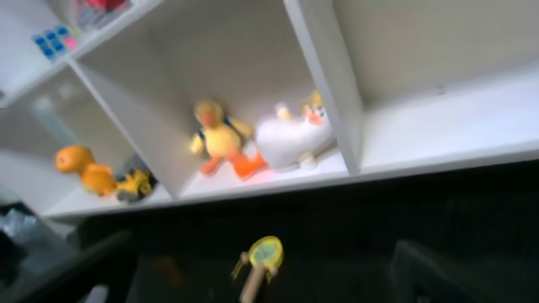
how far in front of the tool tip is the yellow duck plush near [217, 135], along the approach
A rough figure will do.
That'd be 38cm.
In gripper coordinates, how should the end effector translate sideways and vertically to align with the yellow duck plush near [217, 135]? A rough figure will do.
To line the gripper up with the yellow duck plush near [217, 135] in its own frame, it should move 10cm to the left and 13cm down.
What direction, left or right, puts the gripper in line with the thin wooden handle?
Left, I think.
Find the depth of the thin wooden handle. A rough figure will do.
That's 36cm.
